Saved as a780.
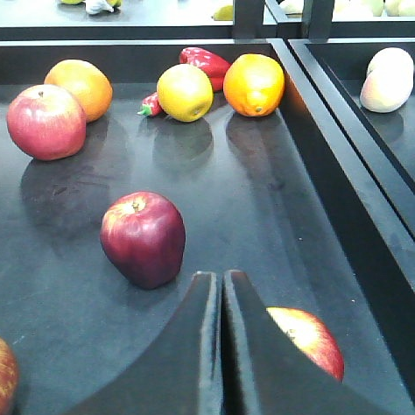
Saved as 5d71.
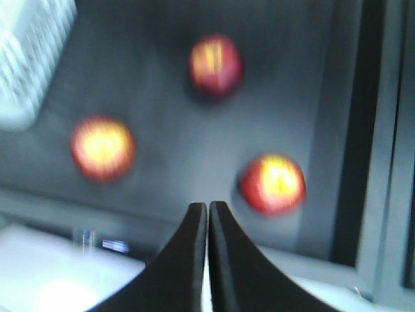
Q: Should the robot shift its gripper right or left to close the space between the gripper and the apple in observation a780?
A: left
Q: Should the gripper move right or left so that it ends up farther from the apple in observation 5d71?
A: left
